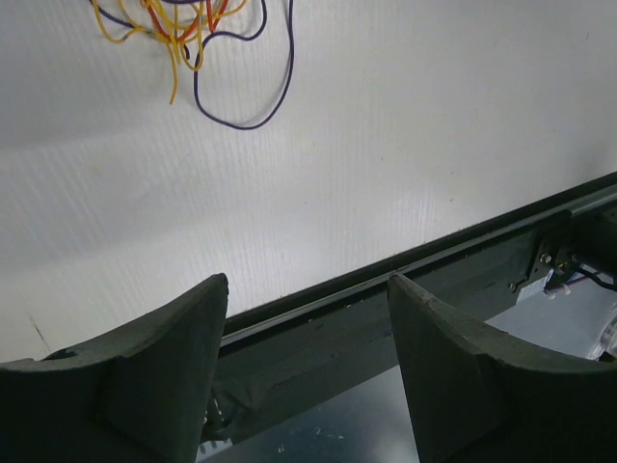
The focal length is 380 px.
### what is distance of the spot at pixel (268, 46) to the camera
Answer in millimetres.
~210 millimetres

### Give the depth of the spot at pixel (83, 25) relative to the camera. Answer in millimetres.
~168 millimetres

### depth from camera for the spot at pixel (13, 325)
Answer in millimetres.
~220 millimetres

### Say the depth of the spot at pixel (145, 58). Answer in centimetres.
~18.5 centimetres

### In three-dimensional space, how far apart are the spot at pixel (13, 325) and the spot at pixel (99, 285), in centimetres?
~5.1 centimetres

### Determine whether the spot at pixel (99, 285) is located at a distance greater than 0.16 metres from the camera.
yes

